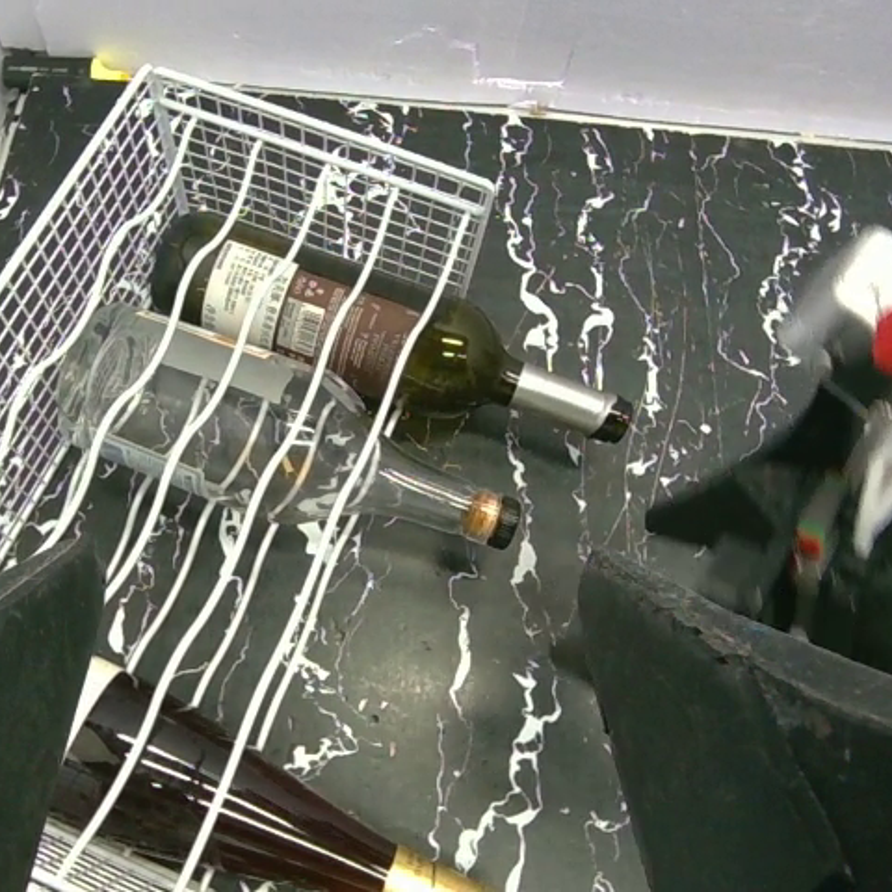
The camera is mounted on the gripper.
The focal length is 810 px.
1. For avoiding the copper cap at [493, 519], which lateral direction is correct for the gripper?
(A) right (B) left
B
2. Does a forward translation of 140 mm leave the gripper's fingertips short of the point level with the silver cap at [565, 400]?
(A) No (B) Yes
B
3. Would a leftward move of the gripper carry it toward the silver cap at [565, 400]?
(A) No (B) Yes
A
